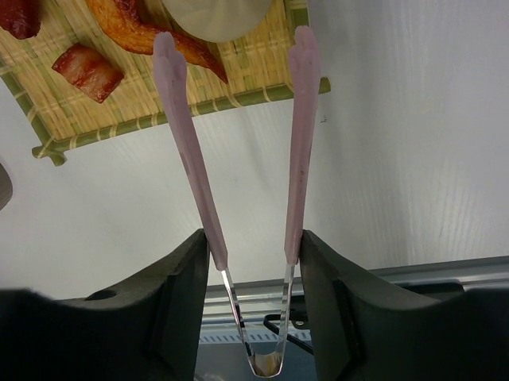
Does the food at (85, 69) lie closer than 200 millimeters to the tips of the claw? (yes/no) yes
